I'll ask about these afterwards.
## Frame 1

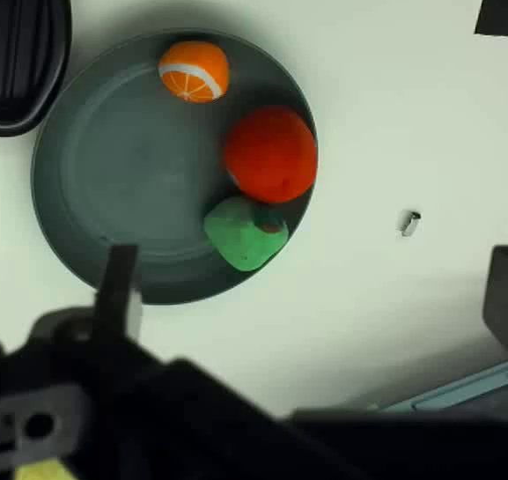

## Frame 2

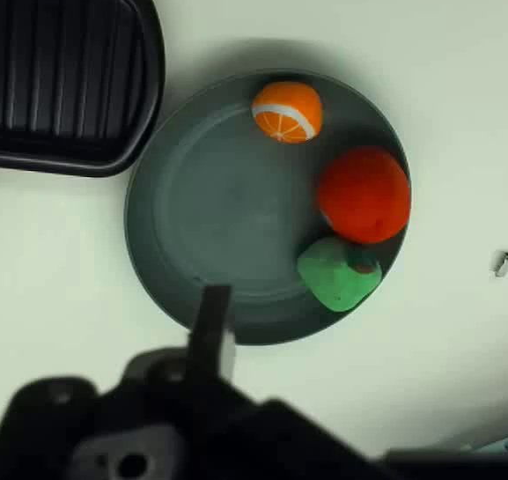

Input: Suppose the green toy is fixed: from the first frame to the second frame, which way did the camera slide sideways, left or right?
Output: left
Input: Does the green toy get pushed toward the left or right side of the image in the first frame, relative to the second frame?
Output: left
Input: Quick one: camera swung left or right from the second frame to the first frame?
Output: right
